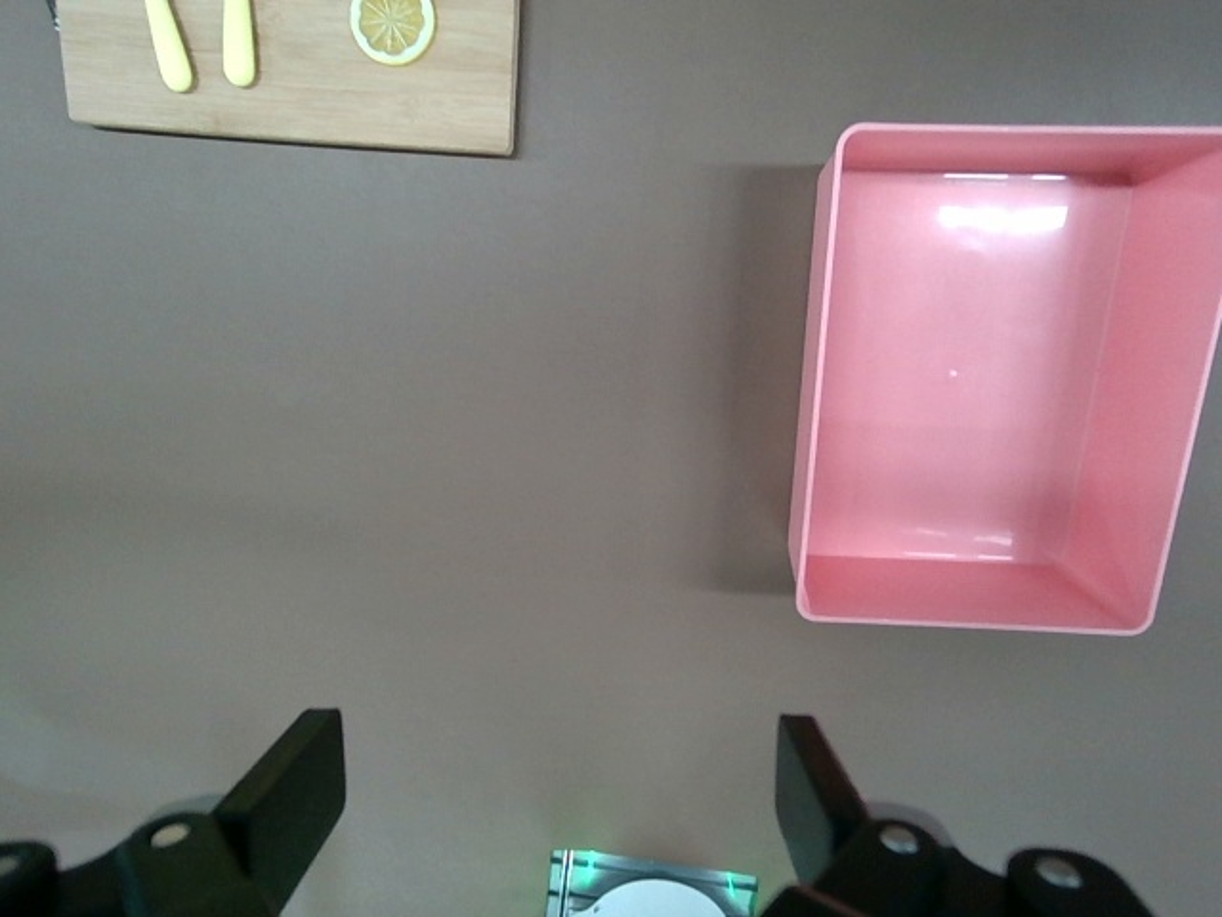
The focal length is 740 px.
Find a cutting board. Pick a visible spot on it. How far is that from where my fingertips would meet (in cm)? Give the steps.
Where the fingertips would meet: at (566, 730), depth ≈ 16.4 cm
Cutting board: at (316, 94), depth ≈ 53.3 cm
Forward = object depth − fingertip depth = 53.3 − 16.4 = 36.9 cm
Right of the fingertips ≈ -20.7 cm
Down from the fingertips ≈ -32.7 cm
Straight-line distance = √(forward² + right² + down²) = √(36.9² + (-20.7)² + (-32.7)²) = 53.5 cm
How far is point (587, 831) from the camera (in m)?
0.688
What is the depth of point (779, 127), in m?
0.526
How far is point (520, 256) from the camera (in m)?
0.562
